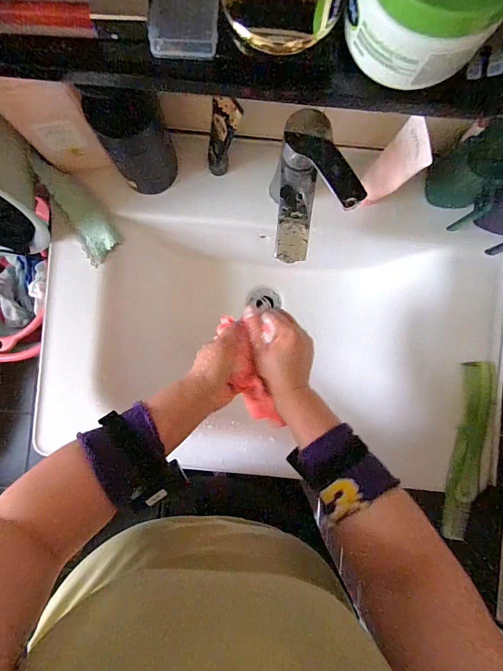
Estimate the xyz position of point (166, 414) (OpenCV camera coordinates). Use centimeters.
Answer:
(-9.5, 8.8, 36.7)

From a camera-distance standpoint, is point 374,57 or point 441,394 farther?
point 441,394

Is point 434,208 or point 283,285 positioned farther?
point 283,285

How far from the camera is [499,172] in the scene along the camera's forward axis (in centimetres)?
47.7

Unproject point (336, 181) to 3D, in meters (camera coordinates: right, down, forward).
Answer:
(0.087, -0.161, 0.376)

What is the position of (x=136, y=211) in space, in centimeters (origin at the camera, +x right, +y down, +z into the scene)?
(-18.0, -19.0, 52.3)

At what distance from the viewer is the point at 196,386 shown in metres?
0.392

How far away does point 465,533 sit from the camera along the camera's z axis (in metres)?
0.539

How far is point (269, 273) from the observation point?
684 millimetres

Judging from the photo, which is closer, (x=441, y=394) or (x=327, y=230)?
(x=441, y=394)

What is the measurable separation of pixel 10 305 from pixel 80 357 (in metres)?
0.418

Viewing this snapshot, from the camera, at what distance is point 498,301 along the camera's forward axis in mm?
567

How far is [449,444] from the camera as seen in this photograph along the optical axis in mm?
550

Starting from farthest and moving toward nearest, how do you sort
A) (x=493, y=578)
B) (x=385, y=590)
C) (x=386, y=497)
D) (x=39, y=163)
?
(x=493, y=578) > (x=39, y=163) > (x=386, y=497) > (x=385, y=590)

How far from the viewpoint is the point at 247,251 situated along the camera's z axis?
661mm

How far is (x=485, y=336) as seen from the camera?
555mm

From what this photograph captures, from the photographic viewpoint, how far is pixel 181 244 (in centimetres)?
60.4

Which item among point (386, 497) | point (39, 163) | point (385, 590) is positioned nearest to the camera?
point (385, 590)

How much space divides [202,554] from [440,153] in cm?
59.2

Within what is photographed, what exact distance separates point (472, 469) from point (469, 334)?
20.5 cm

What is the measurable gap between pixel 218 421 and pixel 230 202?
1.229ft

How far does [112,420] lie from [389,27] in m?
0.391

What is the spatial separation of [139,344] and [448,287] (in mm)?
508
